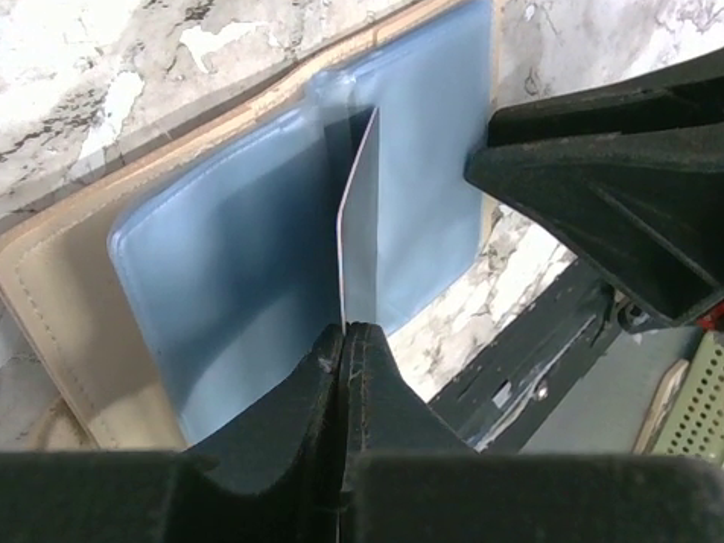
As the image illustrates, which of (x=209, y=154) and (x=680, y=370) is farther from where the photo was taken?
(x=680, y=370)

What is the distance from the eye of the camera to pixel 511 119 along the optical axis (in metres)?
0.21

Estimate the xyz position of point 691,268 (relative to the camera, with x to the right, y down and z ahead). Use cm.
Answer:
(9.7, -0.1, 19.0)

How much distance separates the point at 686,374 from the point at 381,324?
736mm

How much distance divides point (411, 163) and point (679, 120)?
7.9 cm

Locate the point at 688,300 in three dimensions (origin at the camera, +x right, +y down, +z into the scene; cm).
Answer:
(9.7, 0.9, 19.3)

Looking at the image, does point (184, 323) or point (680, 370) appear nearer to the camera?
point (184, 323)

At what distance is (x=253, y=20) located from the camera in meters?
0.14

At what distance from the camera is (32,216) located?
0.391 feet

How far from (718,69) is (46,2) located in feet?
0.55

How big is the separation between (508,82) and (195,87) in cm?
13.0

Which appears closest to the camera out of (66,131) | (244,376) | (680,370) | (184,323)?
(66,131)

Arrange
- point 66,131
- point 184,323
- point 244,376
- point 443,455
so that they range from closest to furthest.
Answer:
point 443,455
point 66,131
point 184,323
point 244,376

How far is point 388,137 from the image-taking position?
175 millimetres

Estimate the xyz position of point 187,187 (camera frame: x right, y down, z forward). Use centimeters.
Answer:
(-3.4, -1.6, 13.0)

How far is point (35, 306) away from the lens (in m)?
0.13

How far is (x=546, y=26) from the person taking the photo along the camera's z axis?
232 millimetres

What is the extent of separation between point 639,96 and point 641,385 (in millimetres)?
546

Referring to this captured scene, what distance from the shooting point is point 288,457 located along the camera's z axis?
7.6cm

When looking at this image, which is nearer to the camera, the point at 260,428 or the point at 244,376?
the point at 260,428

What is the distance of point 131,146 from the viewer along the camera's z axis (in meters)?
0.13

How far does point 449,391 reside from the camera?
11.74 inches

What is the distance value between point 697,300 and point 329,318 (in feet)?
0.35
